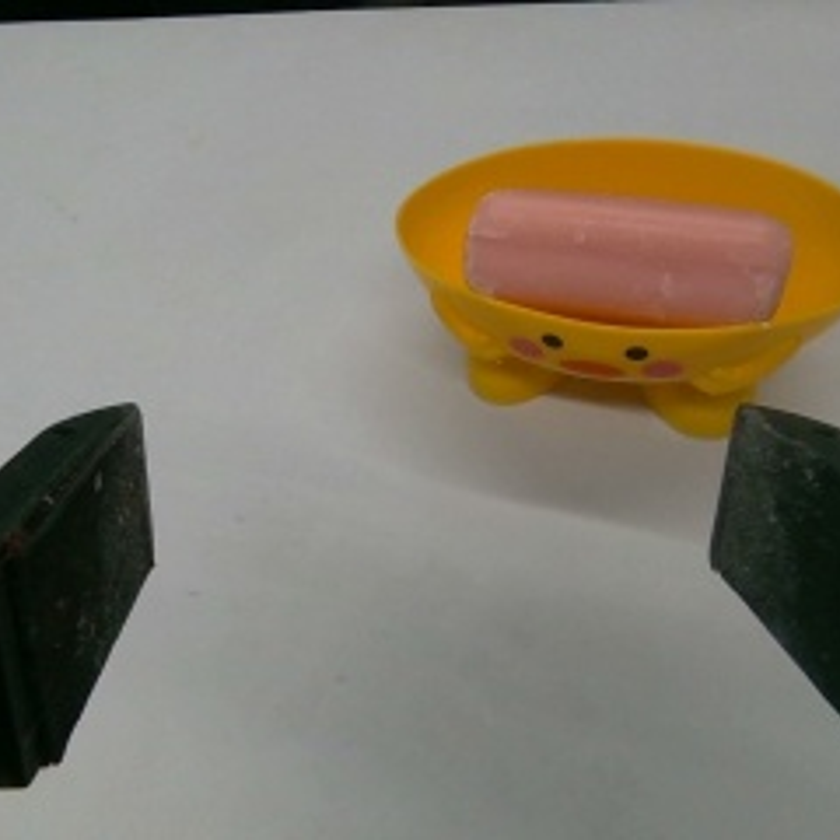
| the pink soap bar near column 579, row 253 z distance from camera | 186 mm |
| depth to the shallow yellow dish near column 698, row 369 | 193 mm |
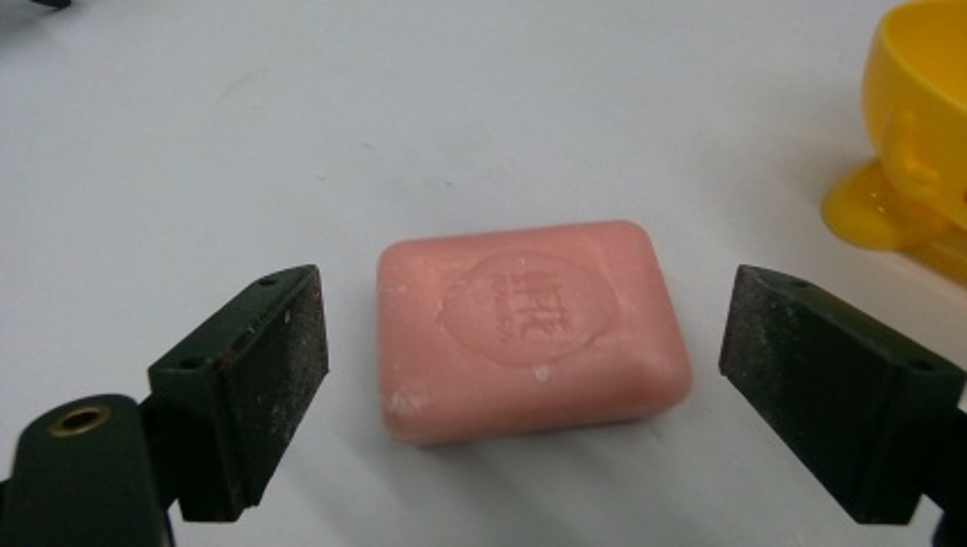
| the pink soap bar near column 532, row 345 z distance from camera | 119 mm |
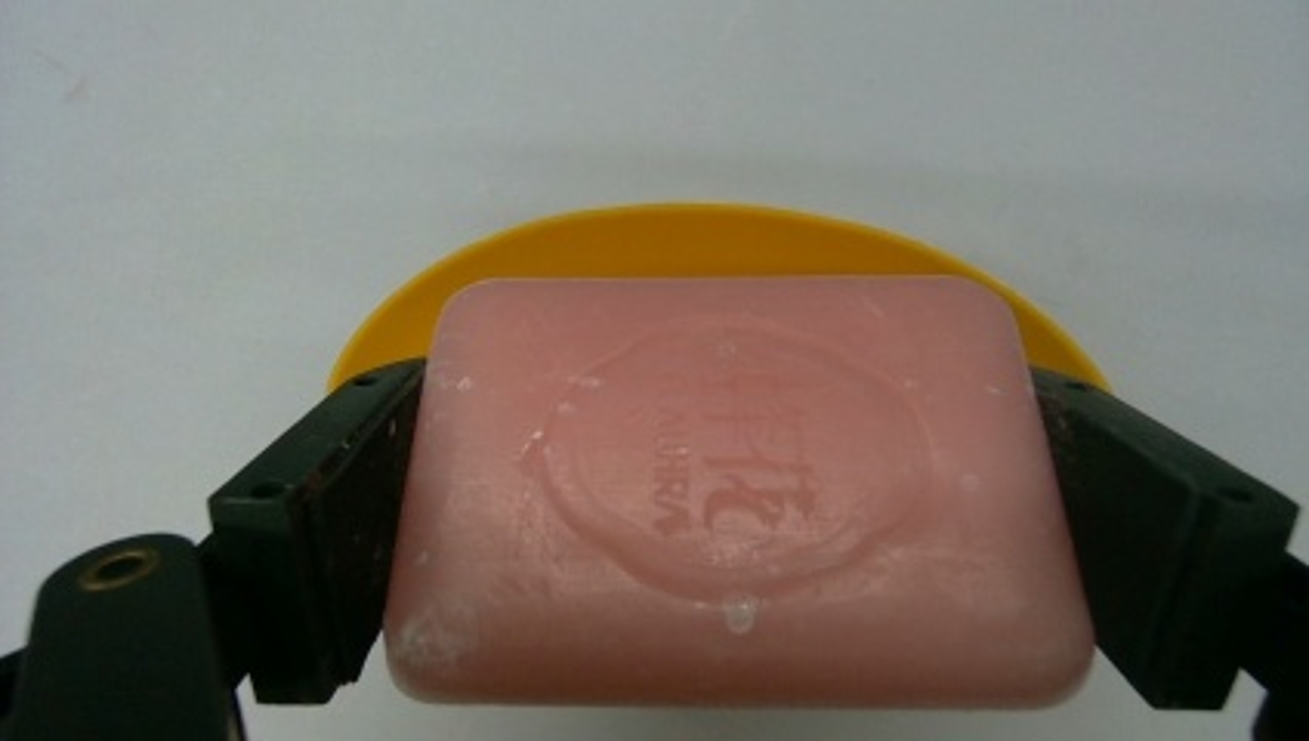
| the shallow yellow dish near column 674, row 239 z distance from camera | 120 mm |
